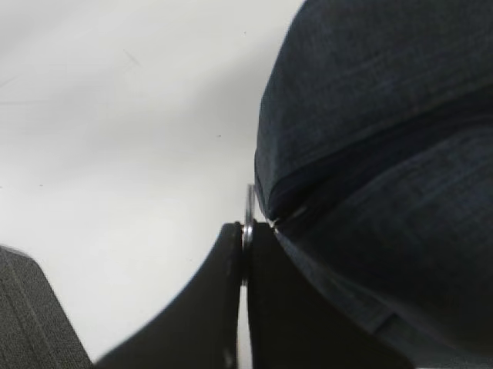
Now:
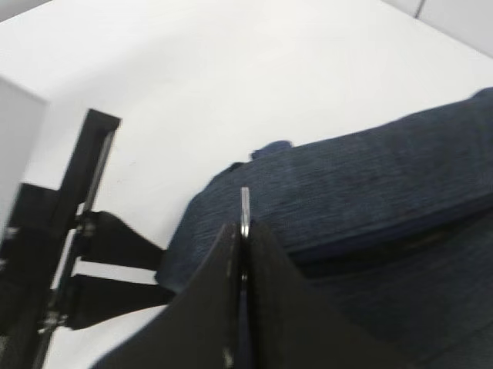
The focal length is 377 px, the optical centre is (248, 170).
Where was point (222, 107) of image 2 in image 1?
[265, 15]
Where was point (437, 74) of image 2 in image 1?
out of view
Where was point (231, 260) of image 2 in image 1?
on the gripper
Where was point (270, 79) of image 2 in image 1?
out of view
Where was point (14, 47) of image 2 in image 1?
out of view
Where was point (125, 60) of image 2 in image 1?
out of view
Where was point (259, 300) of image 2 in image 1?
on the gripper
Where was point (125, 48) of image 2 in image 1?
out of view
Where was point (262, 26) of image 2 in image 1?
out of view
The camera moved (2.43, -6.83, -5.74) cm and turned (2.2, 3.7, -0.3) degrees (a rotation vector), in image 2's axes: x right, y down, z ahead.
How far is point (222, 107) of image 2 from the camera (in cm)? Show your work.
Match in image 1: (265, 15)
Lens distortion: small
With the camera's turn undone = (265, 15) rotated by (-2.2, -3.7, 0.3) degrees = (241, 32)
Shift in y = 32 − 107 = -75 px
Pixels from centre = 32 − 170 = -138 px
Depth = (focal length × move down − pixels from centre × move ahead) ÷ shift = (377 × (-6.83) − (-138) × (-5.74)) ÷ (-75) = (-2574.91 − 792.12) ÷ (-75) = -3367.03 ÷ (-75) = 44.9 cm
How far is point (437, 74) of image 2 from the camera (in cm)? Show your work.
Match in image 1: out of view, so can't triangulate
Depth by eye ≈ 46.5 cm
